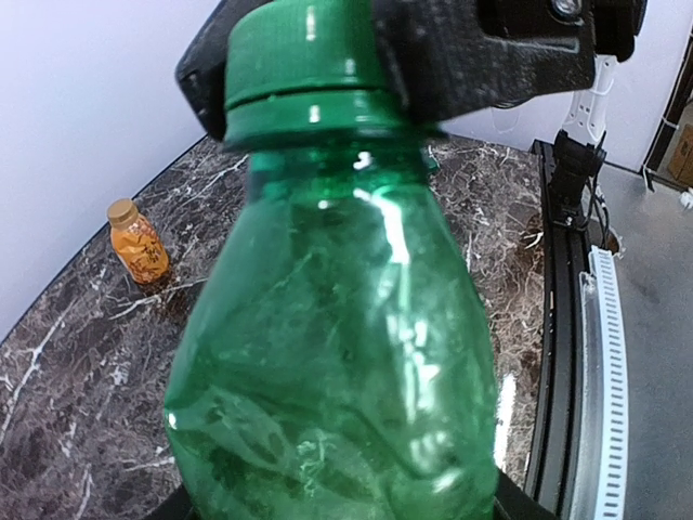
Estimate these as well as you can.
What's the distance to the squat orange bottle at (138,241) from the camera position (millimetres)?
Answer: 430 mm.
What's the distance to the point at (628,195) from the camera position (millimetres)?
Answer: 600 mm.
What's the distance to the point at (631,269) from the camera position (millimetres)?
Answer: 465 mm.
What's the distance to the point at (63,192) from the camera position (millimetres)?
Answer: 500 mm.
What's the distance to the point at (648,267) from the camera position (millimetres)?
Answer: 467 mm.
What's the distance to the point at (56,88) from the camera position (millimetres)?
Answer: 427 mm.
